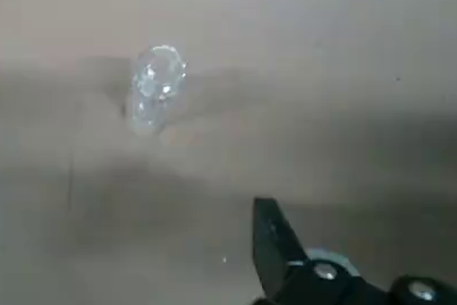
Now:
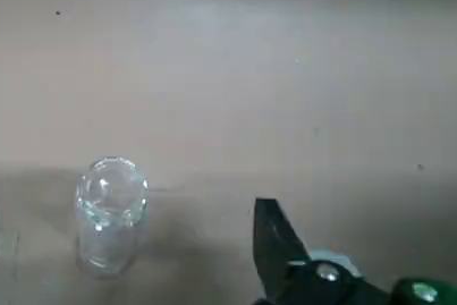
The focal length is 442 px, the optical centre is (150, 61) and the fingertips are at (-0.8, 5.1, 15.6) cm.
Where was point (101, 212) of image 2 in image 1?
[145, 87]
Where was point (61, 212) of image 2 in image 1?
[111, 87]
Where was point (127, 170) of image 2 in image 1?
[172, 55]
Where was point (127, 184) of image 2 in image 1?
[170, 65]
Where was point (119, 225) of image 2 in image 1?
[162, 94]
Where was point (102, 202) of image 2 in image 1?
[147, 80]
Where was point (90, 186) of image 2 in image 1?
[142, 64]
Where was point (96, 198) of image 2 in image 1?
[143, 77]
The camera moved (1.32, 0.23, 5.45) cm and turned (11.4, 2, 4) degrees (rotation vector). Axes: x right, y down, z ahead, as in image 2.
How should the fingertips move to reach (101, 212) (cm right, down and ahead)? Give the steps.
Same point in image 1: (145, 87)
Lens distortion: small
Without the rotation = (145, 87) rotated by (-11.4, -2, -4) degrees = (134, 178)
Parallax in y = 178 - 212 = -34 px
Pixels from centre = 178 - 61 = 117 px
Depth = (focal length * move down - pixels from centre * move ahead) / parallax = (442 * 0.23 - 117 * 5.45) / (-34) = (101.66 - 637.65) / (-34) = -535.99 / (-34) = 15.8 cm
Right of the camera = (x - centre x) * depth / focal length = (101 - 150) * 15.8 / 442 = -1.8 cm
Down from the camera = (y - centre y) * depth / focal length = (212 - 61) * 15.8 / 442 = 5.4 cm
Offset = (right, down, depth) - fingertips = (-1.8, 5.4, 15.8) - (-0.8, 5.1, 15.6) = (-1.0, 0.3, 0.2) cm
Between the fingers? yes
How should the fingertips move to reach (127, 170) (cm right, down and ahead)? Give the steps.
Same point in image 1: (172, 55)
Lens distortion: small
Without the rotation = (172, 55) rotated by (-11.4, -2, -4) degrees = (159, 143)
Parallax in x = 159 - 127 = 32 px
Pixels from centre = 159 - 150 = 9 px
Depth = (focal length * move right - pixels from centre * move ahead) / parallax = (442 * 1.32 - 9 * 5.45) / 32 = (583.44 - 49.05) / 32 = 534.39 / 32 = 16.7 cm
Right of the camera = (x - centre x) * depth / focal length = (127 - 150) * 16.7 / 442 = -0.9 cm
Down from the camera = (y - centre y) * depth / focal length = (170 - 61) * 16.7 / 442 = 4.1 cm
Offset = (right, down, depth) - fingertips = (-0.9, 4.1, 16.7) - (-0.8, 5.1, 15.6) = (-0.1, -1.0, 1.1) cm
Between the fingers? maybe
